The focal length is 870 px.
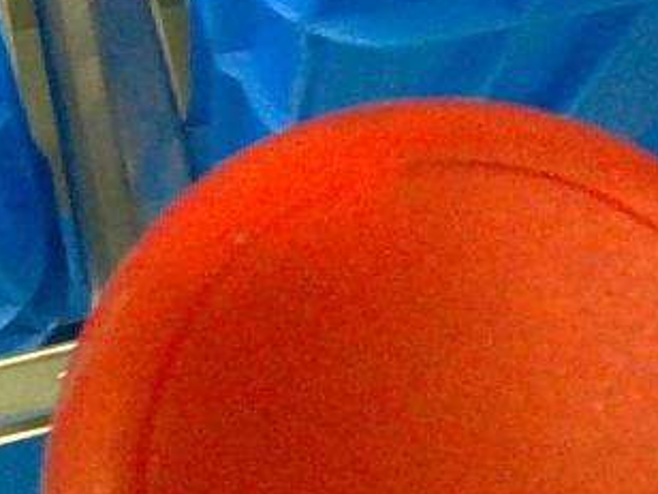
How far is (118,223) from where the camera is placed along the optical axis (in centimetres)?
25.2

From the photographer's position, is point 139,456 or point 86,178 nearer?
point 139,456

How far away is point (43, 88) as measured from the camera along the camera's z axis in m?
0.270

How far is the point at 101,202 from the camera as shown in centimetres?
25.4

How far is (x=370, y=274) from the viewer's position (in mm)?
73

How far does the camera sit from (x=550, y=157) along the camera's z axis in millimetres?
76

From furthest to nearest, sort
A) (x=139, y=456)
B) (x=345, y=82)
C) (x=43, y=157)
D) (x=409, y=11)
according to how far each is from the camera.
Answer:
(x=43, y=157), (x=345, y=82), (x=409, y=11), (x=139, y=456)

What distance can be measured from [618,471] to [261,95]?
13.2 centimetres

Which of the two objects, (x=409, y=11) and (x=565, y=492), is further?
(x=409, y=11)

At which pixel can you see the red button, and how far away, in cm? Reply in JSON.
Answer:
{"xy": [471, 409], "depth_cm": 7.2}

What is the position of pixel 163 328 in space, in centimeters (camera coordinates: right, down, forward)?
(-1.3, 0.6, 6.9)

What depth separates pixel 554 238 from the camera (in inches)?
2.94

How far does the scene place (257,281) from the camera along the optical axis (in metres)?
0.071

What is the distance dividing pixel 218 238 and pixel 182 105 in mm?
208

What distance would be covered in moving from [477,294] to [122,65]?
0.227 metres

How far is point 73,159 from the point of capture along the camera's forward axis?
0.850ft

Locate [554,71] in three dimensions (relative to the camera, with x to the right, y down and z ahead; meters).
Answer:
(0.047, -0.037, 0.180)
